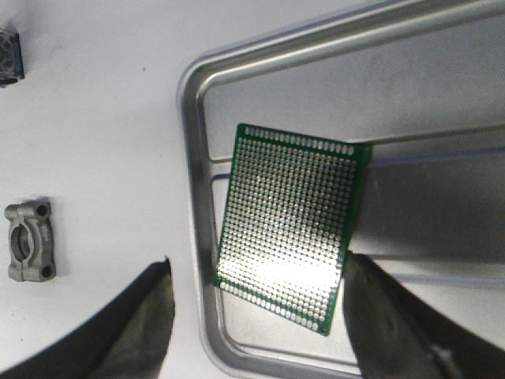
Along the camera's viewing axis, the metal tray located at x=404, y=78 is 141 mm out.
Centering the claw on the metal tray located at x=404, y=78 means moving it 52 mm to the right and 56 mm up.
